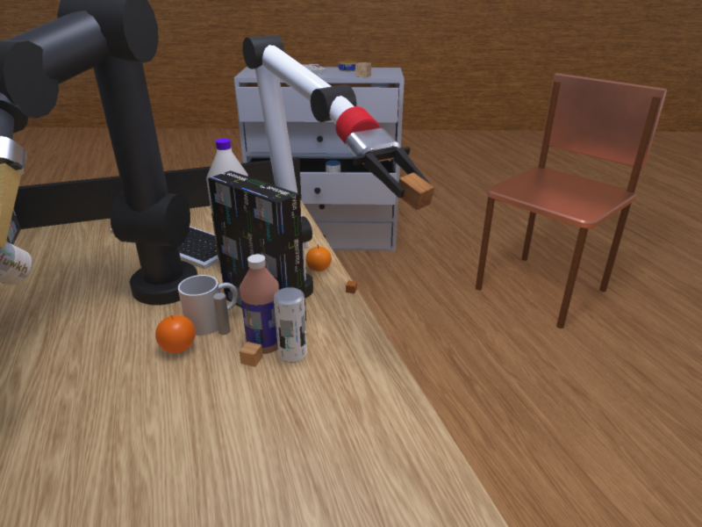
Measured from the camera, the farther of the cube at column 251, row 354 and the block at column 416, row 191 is the cube.
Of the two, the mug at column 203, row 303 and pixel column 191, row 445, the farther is the mug at column 203, row 303.
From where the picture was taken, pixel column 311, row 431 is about 823mm away.
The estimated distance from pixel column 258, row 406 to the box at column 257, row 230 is 313mm.
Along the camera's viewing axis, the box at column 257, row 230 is 971mm out.
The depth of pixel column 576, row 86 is 2075mm.
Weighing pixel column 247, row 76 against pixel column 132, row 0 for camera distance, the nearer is pixel column 132, row 0.
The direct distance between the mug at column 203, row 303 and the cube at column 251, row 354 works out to 148mm.
